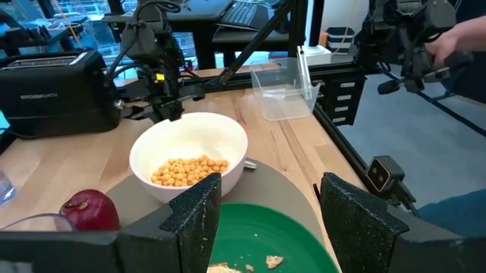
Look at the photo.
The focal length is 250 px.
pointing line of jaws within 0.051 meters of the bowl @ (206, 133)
no
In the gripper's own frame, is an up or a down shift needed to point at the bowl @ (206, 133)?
down
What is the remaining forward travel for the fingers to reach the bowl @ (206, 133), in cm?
approximately 34.1 centimeters
